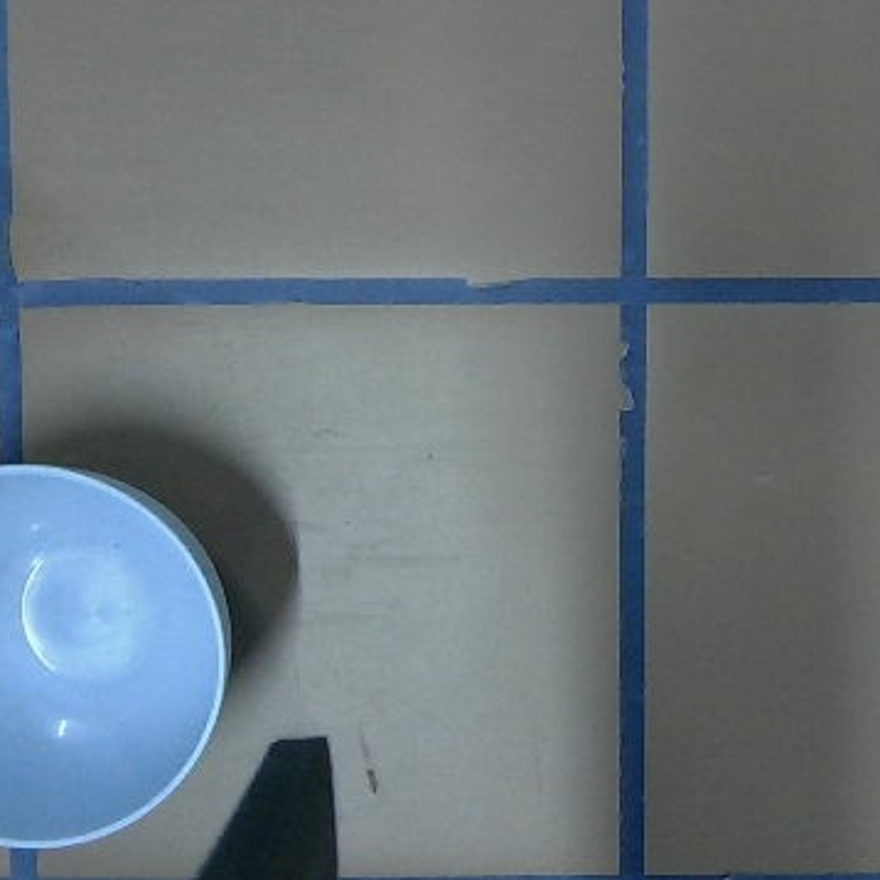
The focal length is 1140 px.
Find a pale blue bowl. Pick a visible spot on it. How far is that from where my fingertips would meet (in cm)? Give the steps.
Where the fingertips would meet: pixel (672, 757), depth ~ 16.0 cm
Pale blue bowl: pixel (28, 645), depth ~ 43.9 cm
Ahead = object depth - fingertip depth = 43.9 - 16.0 = 27.9 cm
Right of the fingertips ~ -22.7 cm
Down from the fingertips ~ 5.7 cm
Total distance = sqrt(ahead**2 + right**2 + down**2) = sqrt(27.9**2 + (-22.7)**2 + 5.7**2) = 36.4 cm
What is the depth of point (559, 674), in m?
0.448
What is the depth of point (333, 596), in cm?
44.6
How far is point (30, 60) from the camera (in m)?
0.429
